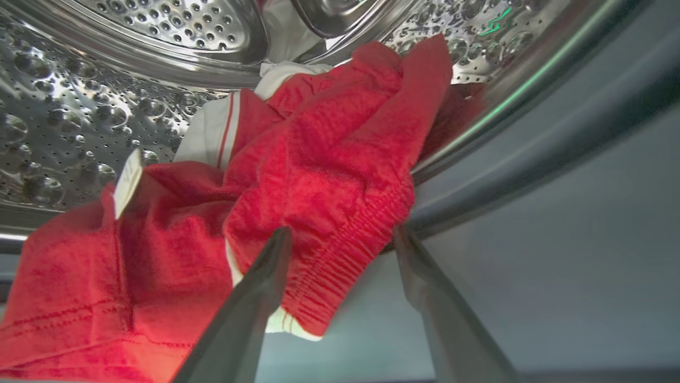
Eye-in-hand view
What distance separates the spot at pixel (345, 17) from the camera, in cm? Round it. About 27 cm
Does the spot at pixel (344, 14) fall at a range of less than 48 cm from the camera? Yes
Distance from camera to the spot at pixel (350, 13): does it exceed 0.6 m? No
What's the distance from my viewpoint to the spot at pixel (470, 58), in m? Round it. About 0.26 m
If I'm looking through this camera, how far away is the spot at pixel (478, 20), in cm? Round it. About 25 cm
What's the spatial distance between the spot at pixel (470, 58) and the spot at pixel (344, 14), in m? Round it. About 0.14 m
